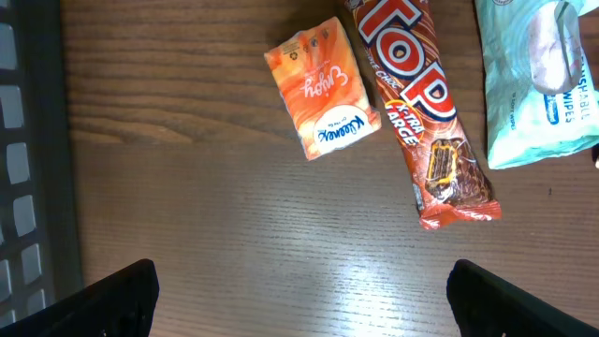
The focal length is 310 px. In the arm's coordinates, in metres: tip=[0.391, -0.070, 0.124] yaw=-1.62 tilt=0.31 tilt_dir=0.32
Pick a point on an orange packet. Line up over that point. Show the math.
Orange packet: pixel (313, 65)
Going straight down, the gripper lands at: (321, 185)
Offset right in the image ~ -0.005 m
Offset up in the image ~ 0.080 m
Image right, in the arm's axes = (cos(yaw), sin(yaw)) = (cos(-1.62), sin(-1.62)) = (-0.049, -0.999)
Image up, in the arm's axes = (-sin(yaw), cos(yaw)) = (0.999, -0.049)
Move = offset right * image right + offset up * image up = -0.005 * (-0.049, -0.999) + 0.080 * (0.999, -0.049) = (0.080, 0.001) m
Target = tip + move = (0.391, -0.070) + (0.080, 0.001) = (0.471, -0.069) m
Length of the move = sqrt(0.080**2 + 0.001**2) = 0.080 m
Lined up before the move (within 0.02 m)? 0.080 >= 0.02, so no
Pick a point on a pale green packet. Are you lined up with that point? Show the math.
Pale green packet: pixel (544, 125)
Going straight down, the gripper lands at: (321, 185)
Offset right in the image ~ 0.124 m
Offset up in the image ~ 0.046 m
Image right, in the arm's axes = (cos(yaw), sin(yaw)) = (cos(-1.62), sin(-1.62)) = (-0.049, -0.999)
Image up, in the arm's axes = (-sin(yaw), cos(yaw)) = (0.999, -0.049)
Move = offset right * image right + offset up * image up = 0.124 * (-0.049, -0.999) + 0.046 * (0.999, -0.049) = (0.040, -0.126) m
Target = tip + move = (0.391, -0.070) + (0.040, -0.126) = (0.431, -0.196) m
Length of the move = sqrt(0.040**2 + (-0.126)**2) = 0.132 m
Lined up (within 0.02 m)? 0.132 >= 0.02, so no
